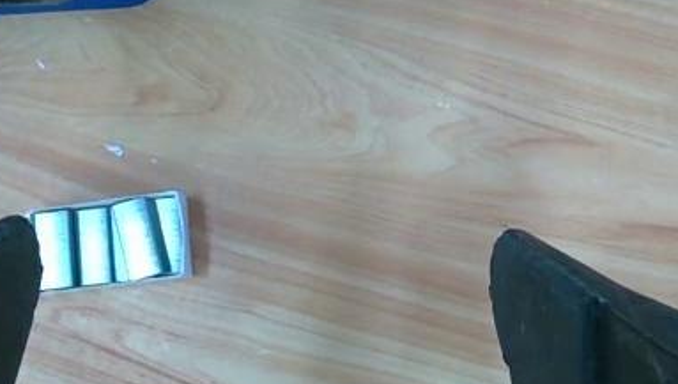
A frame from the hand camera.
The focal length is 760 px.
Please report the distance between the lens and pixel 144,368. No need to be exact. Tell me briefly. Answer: The distance between the lens and pixel 144,368 is 266 mm.
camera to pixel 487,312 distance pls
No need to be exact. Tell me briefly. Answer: The camera is separated from pixel 487,312 by 261 mm.
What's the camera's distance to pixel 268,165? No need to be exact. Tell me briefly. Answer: Pixel 268,165 sits 272 mm from the camera.
